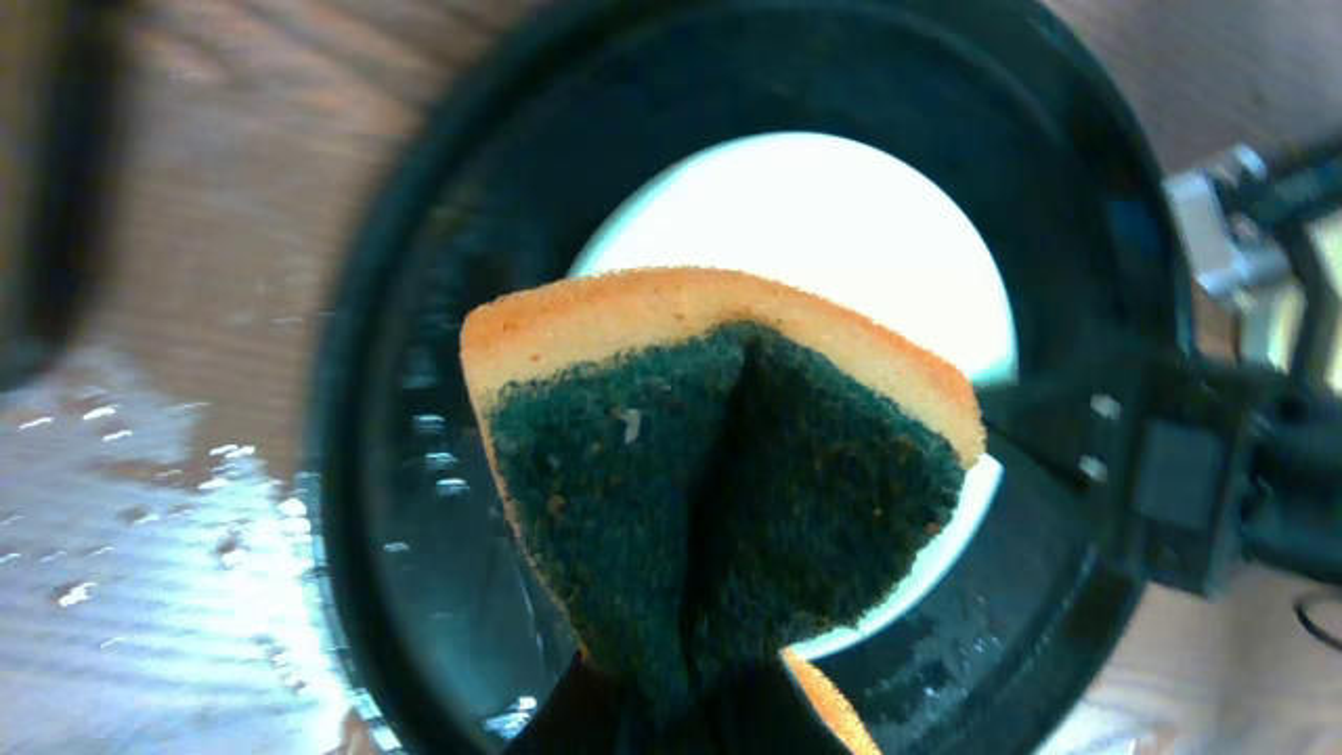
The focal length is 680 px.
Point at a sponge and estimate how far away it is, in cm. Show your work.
Pixel: (734, 439)
Edge pixels: (640, 271), (832, 625)
Span in pixels = √((832 − 640)² + (625 − 271)²) = 403 px
Physical span ≈ 4.0 cm
Depth = focal length × physical span / span in pixels = 680 × 4.0 / 403 = 6.7 cm
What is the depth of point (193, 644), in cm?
20.6
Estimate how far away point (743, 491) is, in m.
0.067
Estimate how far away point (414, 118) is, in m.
0.204
